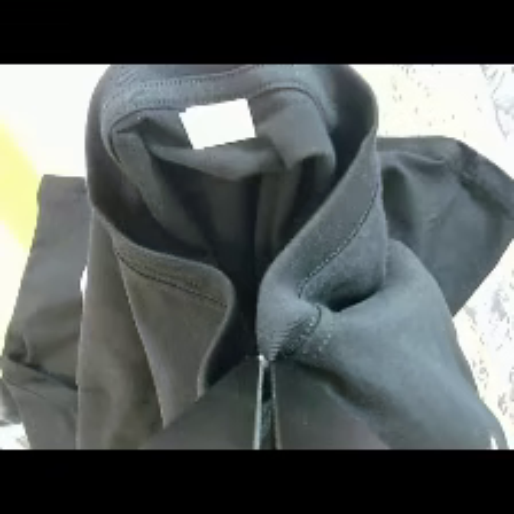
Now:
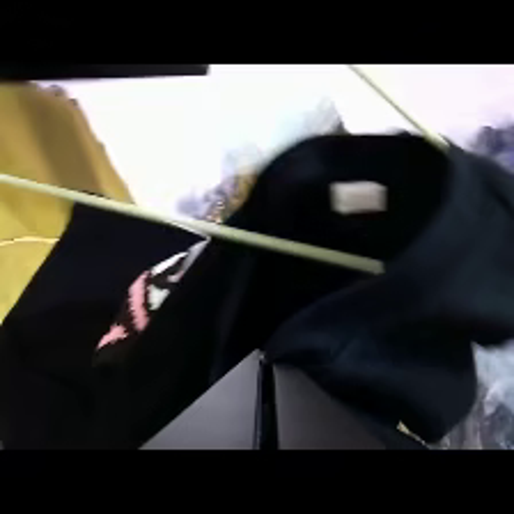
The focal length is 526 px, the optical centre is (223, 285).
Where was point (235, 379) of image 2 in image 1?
moved
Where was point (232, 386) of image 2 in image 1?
moved
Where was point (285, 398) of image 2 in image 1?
on the gripper
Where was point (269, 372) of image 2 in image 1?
on the gripper
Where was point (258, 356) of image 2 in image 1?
on the gripper
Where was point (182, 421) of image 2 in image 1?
on the gripper
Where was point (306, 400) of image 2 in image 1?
on the gripper
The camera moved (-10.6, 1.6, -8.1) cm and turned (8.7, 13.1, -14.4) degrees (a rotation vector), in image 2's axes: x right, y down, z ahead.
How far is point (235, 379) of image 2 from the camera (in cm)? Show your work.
In image 1: it moved, so can't triangulate
Depth by eye ≈ 13.7 cm
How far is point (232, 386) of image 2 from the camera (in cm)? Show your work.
In image 1: it moved, so can't triangulate
Depth by eye ≈ 13.3 cm
